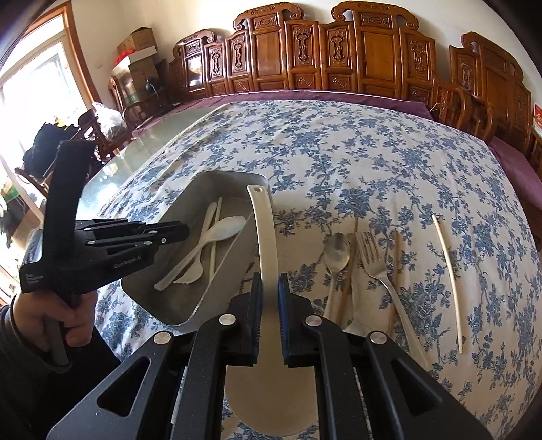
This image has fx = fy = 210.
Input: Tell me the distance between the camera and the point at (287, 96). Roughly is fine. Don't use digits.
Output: one hundred centimetres
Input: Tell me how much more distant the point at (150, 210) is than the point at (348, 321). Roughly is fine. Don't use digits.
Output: seventeen centimetres
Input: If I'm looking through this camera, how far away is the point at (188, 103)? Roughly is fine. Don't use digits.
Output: one hundred forty-four centimetres
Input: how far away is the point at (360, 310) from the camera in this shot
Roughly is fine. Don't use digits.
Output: nineteen centimetres
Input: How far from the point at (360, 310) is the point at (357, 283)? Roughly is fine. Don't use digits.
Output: three centimetres
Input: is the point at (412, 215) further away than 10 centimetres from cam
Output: yes
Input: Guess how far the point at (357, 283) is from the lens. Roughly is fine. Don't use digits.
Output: twenty-one centimetres
